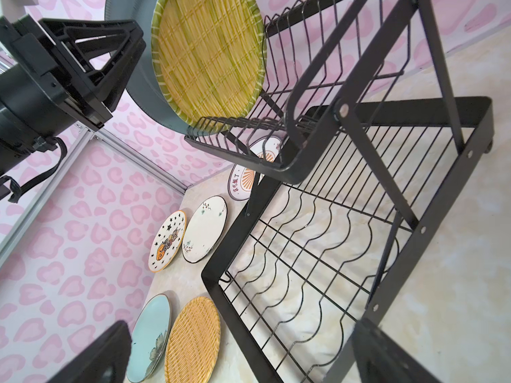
- jaws left of the dish rack @ (x=313, y=260)?
- Yes
- To line up sideways with the yellow woven plate @ (x=208, y=47), should the gripper move to the left or to the right?
- Left
- What's the vertical direction in the image for the gripper to retreat from the yellow woven plate @ (x=208, y=47)?
- Down
